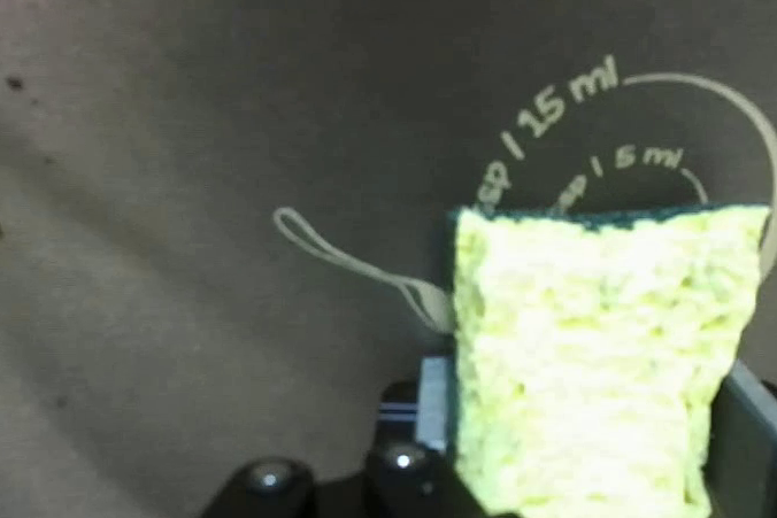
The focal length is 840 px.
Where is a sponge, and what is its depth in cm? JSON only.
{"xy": [606, 324], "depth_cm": 14.2}
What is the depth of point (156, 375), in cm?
16.3
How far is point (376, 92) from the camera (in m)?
0.138
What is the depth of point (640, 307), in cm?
14.2
